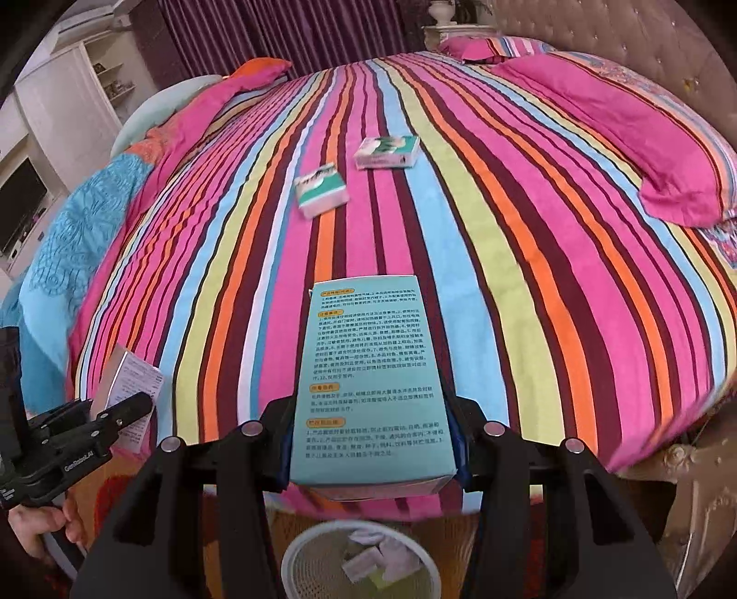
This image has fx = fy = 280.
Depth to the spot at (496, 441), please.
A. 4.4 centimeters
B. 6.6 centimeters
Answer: B. 6.6 centimeters
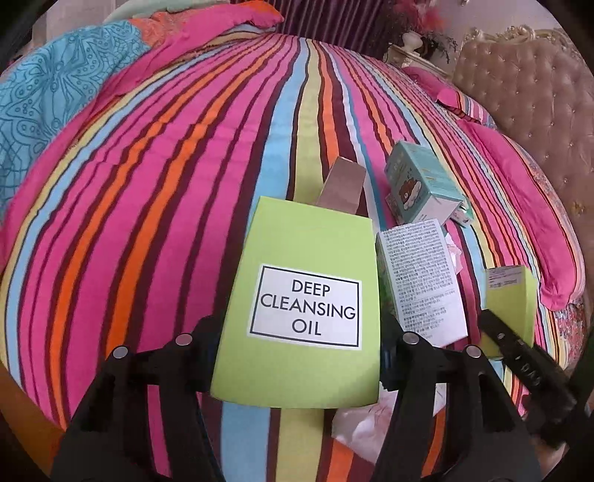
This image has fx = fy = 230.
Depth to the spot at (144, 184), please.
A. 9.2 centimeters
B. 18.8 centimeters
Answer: B. 18.8 centimeters
